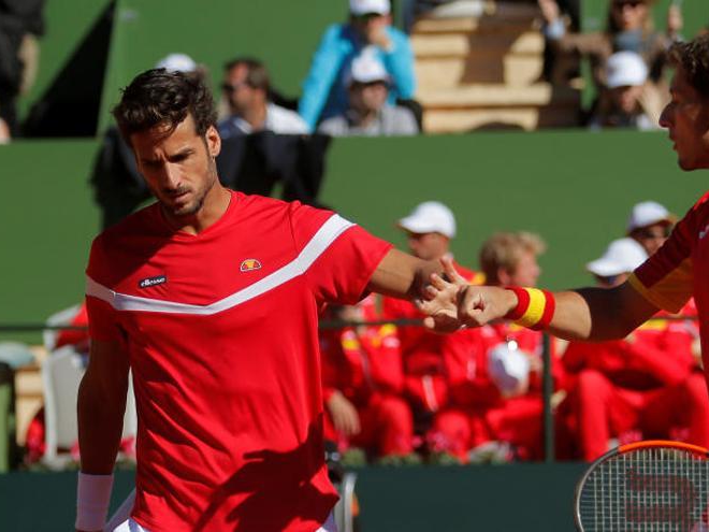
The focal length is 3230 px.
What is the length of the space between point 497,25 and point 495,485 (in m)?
7.10

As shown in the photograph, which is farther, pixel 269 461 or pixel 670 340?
pixel 670 340

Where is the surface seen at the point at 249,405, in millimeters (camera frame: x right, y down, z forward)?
(-285, 380, 8801)

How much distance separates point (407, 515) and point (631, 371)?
133cm

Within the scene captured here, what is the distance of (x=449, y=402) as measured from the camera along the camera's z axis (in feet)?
53.2

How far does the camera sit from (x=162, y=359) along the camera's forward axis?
887 centimetres

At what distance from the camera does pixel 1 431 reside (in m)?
17.0

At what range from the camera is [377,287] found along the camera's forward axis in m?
9.01

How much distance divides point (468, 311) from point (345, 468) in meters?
7.29

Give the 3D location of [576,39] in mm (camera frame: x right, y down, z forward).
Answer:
(1480, -1512, 21562)

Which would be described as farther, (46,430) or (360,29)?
(360,29)

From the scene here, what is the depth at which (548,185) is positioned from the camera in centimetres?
1924

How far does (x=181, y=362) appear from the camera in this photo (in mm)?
8834

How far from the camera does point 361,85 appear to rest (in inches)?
776

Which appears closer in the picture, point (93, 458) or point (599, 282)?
point (93, 458)

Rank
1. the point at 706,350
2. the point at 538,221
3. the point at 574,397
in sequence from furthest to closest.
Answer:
the point at 538,221, the point at 574,397, the point at 706,350

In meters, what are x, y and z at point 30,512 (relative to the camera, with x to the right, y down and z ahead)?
(-1.65, 1.25, 16.51)

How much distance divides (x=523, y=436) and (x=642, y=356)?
778 millimetres

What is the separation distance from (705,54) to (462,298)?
93cm

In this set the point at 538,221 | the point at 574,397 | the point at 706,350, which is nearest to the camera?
the point at 706,350

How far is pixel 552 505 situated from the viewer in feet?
52.8

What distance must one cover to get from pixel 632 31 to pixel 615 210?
6.32 ft

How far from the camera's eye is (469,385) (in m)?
16.2
